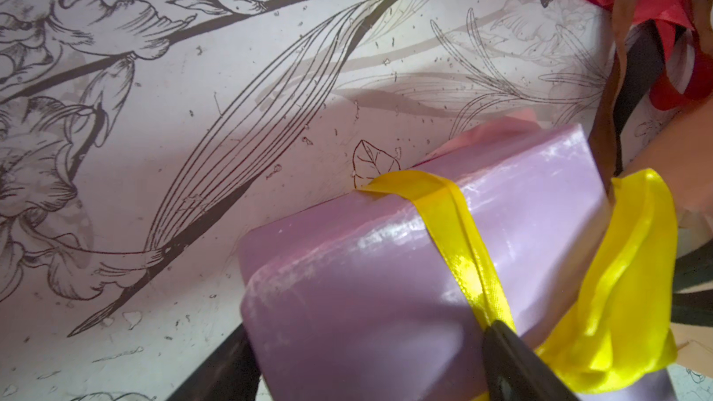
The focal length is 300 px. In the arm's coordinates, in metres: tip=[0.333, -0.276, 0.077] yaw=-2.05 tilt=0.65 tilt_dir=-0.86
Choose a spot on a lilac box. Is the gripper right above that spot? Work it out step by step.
Lilac box: at (363, 327)
Where the gripper would land: (374, 336)
Gap right in the picture ≈ -0.007 m
Gap up in the picture ≈ 0.009 m
Picture right, in the arm's axes = (cos(yaw), sin(yaw)) = (cos(-2.05), sin(-2.05)) = (-0.461, -0.887)
Picture up, in the arm's axes = (-sin(yaw), cos(yaw)) = (0.887, -0.461)
Move = gap right × picture right + gap up × picture up = -0.007 × (-0.461, -0.887) + 0.009 × (0.887, -0.461) = (0.011, 0.002) m
Goal = tip + move = (0.333, -0.276) + (0.011, 0.002) = (0.344, -0.274) m
Length of the move = √(0.011² + 0.002²) = 0.011 m
Lined up (within 0.02 m)? 0.011 < 0.02, so yes
